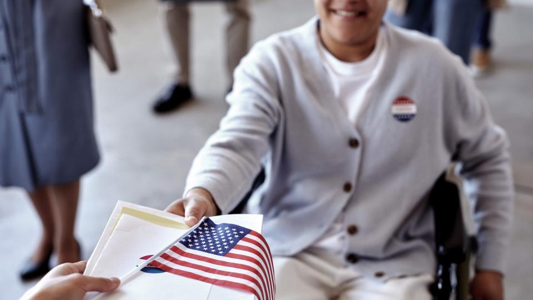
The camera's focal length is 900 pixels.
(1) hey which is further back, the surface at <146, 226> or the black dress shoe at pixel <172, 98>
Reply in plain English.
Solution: Between the black dress shoe at pixel <172, 98> and the surface at <146, 226>, the one that lies farther from the camera is the black dress shoe at pixel <172, 98>.
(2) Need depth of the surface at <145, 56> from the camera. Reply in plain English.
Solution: The surface at <145, 56> sits 5.06 meters from the camera.
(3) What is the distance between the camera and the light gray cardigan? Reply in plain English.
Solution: The light gray cardigan has a depth from the camera of 2.12 meters.
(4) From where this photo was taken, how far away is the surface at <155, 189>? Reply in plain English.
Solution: Seen from the camera, the surface at <155, 189> lies at a depth of 3.59 meters.
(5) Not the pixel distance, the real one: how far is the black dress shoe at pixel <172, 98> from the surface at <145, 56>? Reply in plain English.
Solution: The surface at <145, 56> lies at a distance from the black dress shoe at pixel <172, 98> of about 0.78 meters.
